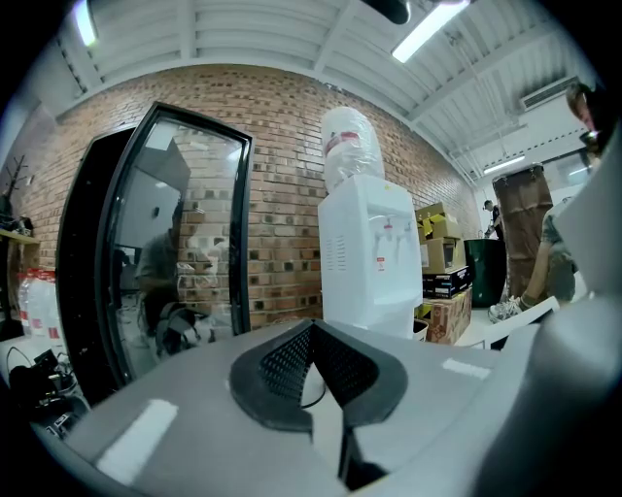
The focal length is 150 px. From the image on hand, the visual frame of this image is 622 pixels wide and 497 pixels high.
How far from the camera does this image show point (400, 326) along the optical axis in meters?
0.446

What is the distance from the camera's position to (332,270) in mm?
528

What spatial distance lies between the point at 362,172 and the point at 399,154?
1.339m

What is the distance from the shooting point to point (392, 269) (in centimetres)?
44.5

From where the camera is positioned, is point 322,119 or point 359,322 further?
point 322,119

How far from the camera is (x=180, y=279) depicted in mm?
312

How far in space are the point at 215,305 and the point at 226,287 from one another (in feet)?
0.212

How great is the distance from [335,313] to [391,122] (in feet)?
7.397

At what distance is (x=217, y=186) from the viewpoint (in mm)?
373

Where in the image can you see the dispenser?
[374,253]

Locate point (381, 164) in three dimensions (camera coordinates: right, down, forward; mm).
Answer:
(295, -347, 525)

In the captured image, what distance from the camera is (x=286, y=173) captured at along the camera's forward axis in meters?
0.776

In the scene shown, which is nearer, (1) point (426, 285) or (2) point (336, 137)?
(2) point (336, 137)

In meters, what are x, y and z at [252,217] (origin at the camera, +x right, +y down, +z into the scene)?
(-0.285, -0.147, 0.682)

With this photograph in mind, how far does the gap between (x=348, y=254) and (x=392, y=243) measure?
0.550 feet

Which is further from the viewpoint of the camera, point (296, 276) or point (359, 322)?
point (296, 276)

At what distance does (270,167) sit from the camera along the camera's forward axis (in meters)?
0.747

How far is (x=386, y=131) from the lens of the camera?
4.185 feet
